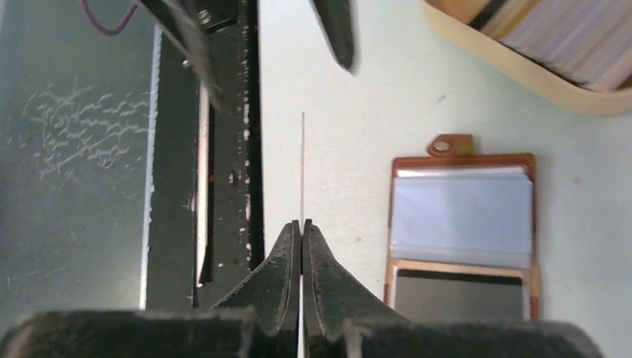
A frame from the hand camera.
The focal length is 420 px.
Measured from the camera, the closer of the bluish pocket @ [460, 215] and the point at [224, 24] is the bluish pocket @ [460, 215].
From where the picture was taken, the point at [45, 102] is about 554 millimeters away.
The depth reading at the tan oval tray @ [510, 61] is 296 millimeters.
